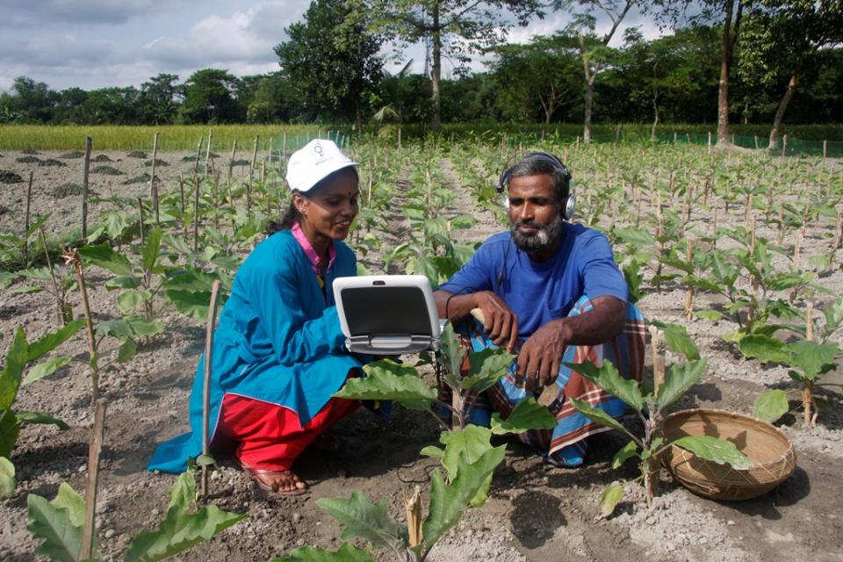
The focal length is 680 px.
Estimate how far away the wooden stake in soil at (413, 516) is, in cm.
132.0
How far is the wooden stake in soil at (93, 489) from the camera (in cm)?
109.9
